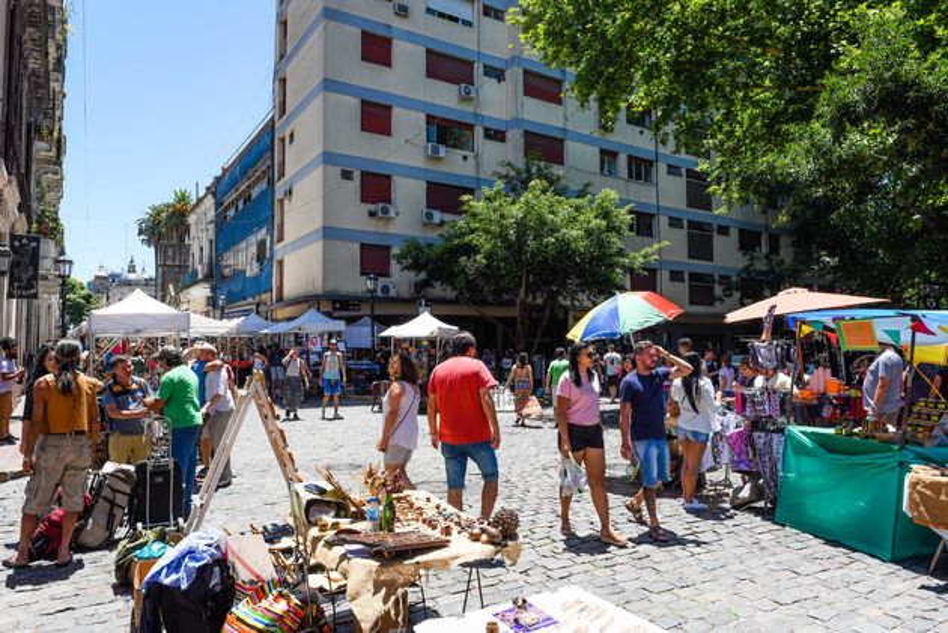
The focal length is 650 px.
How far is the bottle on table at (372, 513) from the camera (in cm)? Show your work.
Opposite edges: (371, 496), (374, 532)
Physical size ≈ 24.1 cm
Size in pixels = sqrt((374 - 371)^2 + (532 - 496)^2) = 36 px
Distance from the camera = focal length * physical size / size in pixels = 650 * 24.1 / 36 = 435.1 cm
